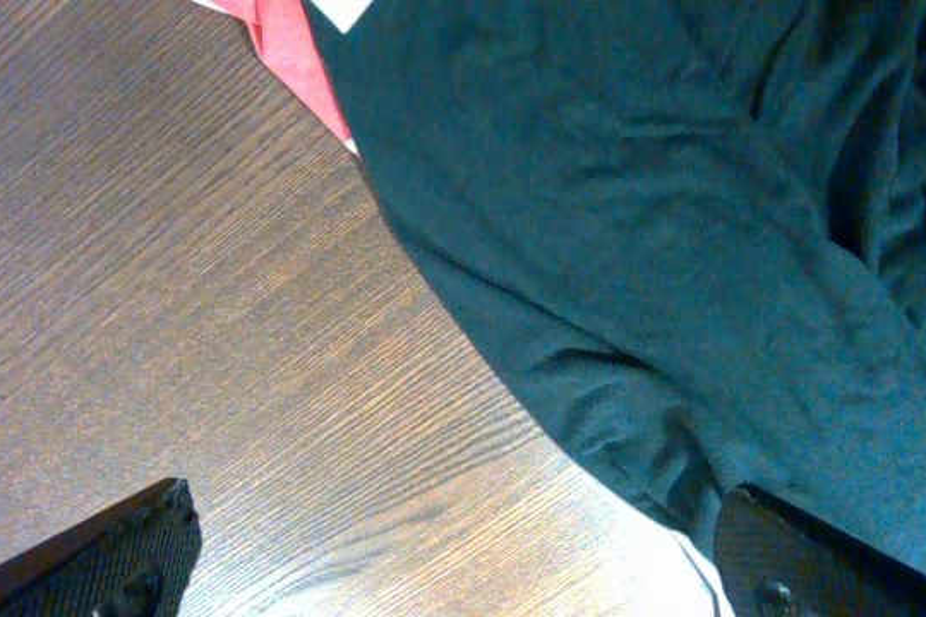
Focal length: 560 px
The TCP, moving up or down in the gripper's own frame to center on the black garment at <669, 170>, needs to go 2.5 cm up.
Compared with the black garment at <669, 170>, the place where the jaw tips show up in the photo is lower.
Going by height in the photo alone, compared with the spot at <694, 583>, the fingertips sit higher.
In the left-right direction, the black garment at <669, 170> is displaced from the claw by 9.2 cm to the right.
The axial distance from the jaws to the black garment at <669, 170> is 17.4 cm.
